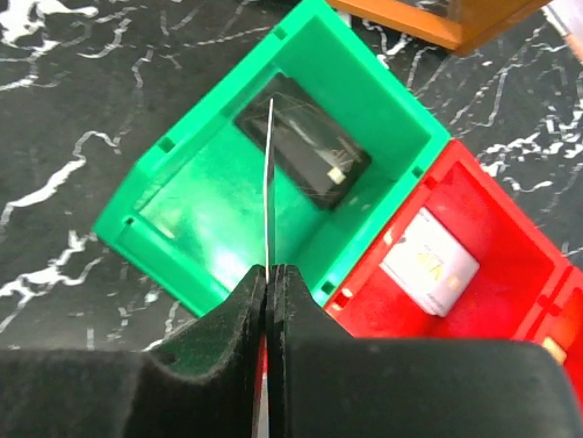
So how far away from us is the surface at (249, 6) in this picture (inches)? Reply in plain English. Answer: Along the camera's viewing axis, the surface at (249, 6) is 12.9 inches out.
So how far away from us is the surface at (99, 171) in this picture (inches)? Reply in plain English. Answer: Along the camera's viewing axis, the surface at (99, 171) is 11.4 inches out.
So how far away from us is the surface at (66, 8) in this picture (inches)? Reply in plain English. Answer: Along the camera's viewing axis, the surface at (66, 8) is 11.5 inches out.
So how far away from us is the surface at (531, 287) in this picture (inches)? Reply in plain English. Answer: Along the camera's viewing axis, the surface at (531, 287) is 11.8 inches out.
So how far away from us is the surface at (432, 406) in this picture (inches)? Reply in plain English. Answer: Along the camera's viewing axis, the surface at (432, 406) is 1.2 inches out.
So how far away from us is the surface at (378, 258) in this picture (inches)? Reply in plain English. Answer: Along the camera's viewing axis, the surface at (378, 258) is 10.1 inches out.
